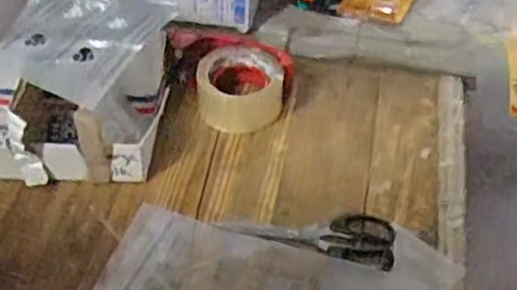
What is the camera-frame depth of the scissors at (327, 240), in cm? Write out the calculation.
Edges: (220, 223), (392, 267)
Real size across the line of sight: about 18.2 cm
Size in pixels = sqrt((392 - 220)^2 + (267 - 223)^2) = 178 px
Focal length: about 710 px
Distance from the camera = focal length * real size / size in pixels = 710 * 18.2 / 178 = 72.6 cm
